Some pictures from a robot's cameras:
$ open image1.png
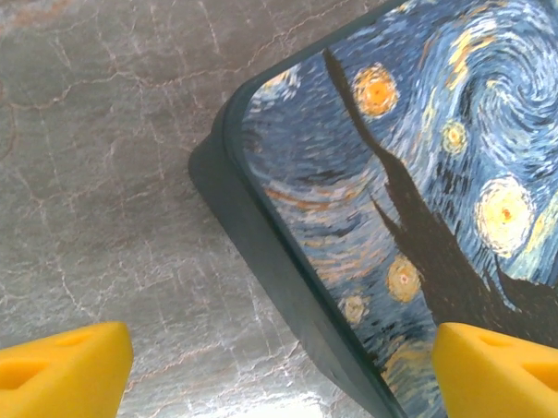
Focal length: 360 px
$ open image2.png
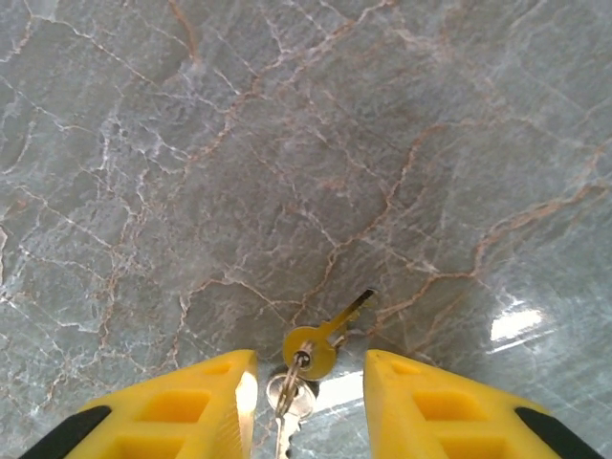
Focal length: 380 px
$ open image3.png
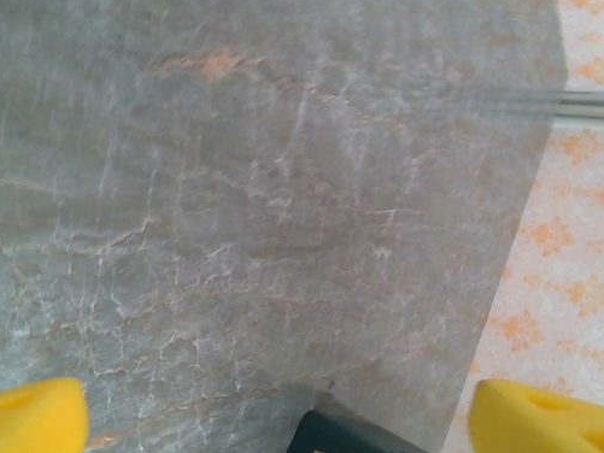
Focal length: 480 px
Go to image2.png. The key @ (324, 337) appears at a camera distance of 9 cm.
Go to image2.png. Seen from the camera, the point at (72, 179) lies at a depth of 10 cm.
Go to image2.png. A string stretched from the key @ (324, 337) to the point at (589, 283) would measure 6 cm.
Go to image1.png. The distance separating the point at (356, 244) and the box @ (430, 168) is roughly 3 cm.
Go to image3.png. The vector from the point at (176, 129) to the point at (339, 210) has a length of 14 cm.
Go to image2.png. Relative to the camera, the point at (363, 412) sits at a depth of 10 cm.
